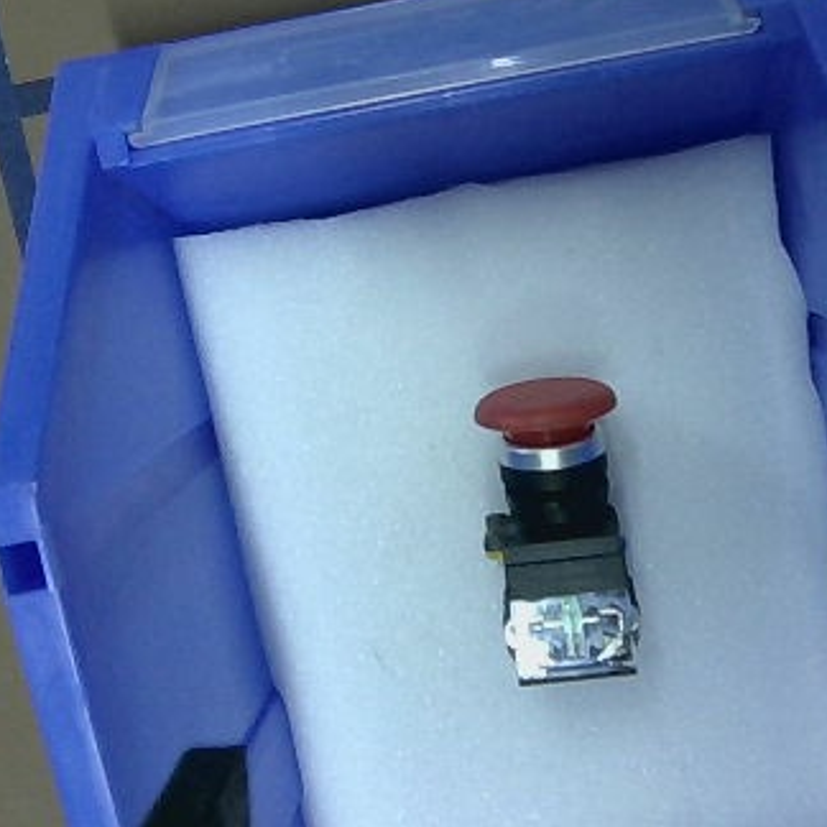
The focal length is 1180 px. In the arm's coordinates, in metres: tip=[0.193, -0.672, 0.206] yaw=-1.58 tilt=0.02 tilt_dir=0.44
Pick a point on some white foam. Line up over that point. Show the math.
White foam: pixel (687, 805)
Spot straight below the gripper: (585, 508)
Gap right in the picture: about 0.029 m
Gap up in the picture: about -0.099 m
Picture right, in the arm's axes = (cos(yaw), sin(yaw)) = (cos(-1.58), sin(-1.58)) = (-0.009, -1.000)
Picture up, in the arm's axes = (-sin(yaw), cos(yaw)) = (1.000, -0.009)
Move = gap right * picture right + gap up * picture up = 0.029 * (-0.009, -1.000) + (-0.099) * (1.000, -0.009) = (-0.099, -0.028) m
Target = tip + move = (0.193, -0.672) + (-0.099, -0.028) = (0.094, -0.700) m
Distance to move = sqrt((-0.099)^2 + (-0.028)^2) = 0.103 m
Lined up before the move (within 0.02 m)? 0.103 >= 0.02, so no
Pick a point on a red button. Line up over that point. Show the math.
Red button: pixel (539, 414)
Spot straight below the gripper: (585, 508)
Gap right in the picture: about -0.011 m
Gap up in the picture: about 0.026 m
Picture right, in the arm's axes = (cos(yaw), sin(yaw)) = (cos(-1.58), sin(-1.58)) = (-0.009, -1.000)
Picture up, in the arm's axes = (-sin(yaw), cos(yaw)) = (1.000, -0.009)
Move = gap right * picture right + gap up * picture up = -0.011 * (-0.009, -1.000) + 0.026 * (1.000, -0.009) = (0.026, 0.011) m
Target = tip + move = (0.193, -0.672) + (0.026, 0.011) = (0.219, -0.661) m
Distance to move = sqrt(0.026^2 + 0.011^2) = 0.028 m
Lined up before the move (within 0.02 m)? 0.028 >= 0.02, so no
